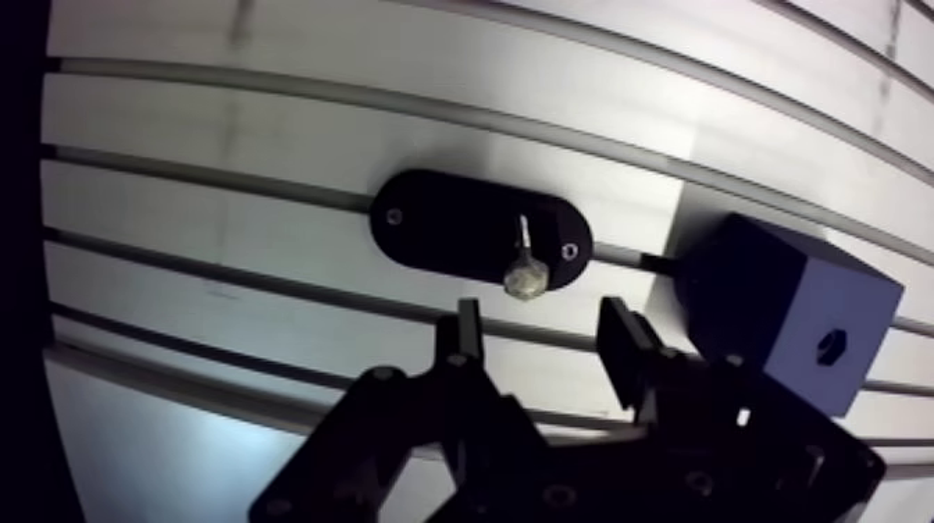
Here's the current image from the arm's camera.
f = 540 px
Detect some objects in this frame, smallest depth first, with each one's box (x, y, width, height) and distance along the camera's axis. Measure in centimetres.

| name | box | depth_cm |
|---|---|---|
| black box | [675, 214, 228, 202] | 18.9 |
| metal key | [503, 216, 46, 84] | 19.9 |
| black oval plate | [370, 170, 223, 119] | 23.8 |

